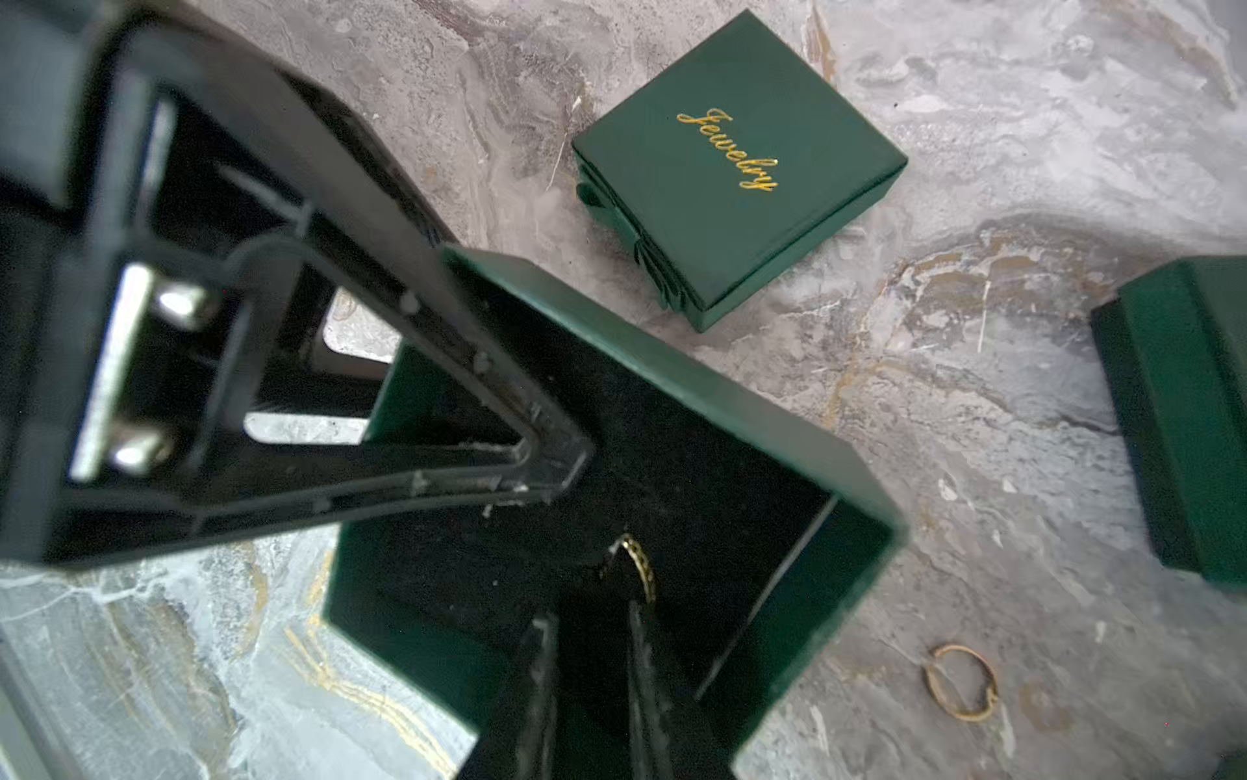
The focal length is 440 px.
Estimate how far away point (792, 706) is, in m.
0.147
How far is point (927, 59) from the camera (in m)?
0.192
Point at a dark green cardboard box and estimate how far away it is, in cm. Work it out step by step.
Position in the image: (734, 164)
Opposite edges: (625, 244), (833, 89)
Span in pixels = sqrt((833 - 625)^2 + (244 - 89)^2) = 259 px
True span ≈ 9.1 cm
Distance from the camera = focal length * true span / span in pixels = 440 * 9.1 / 259 = 15.5 cm
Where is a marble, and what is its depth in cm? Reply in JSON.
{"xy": [1062, 115], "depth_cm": 17.7}
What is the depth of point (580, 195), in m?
0.168
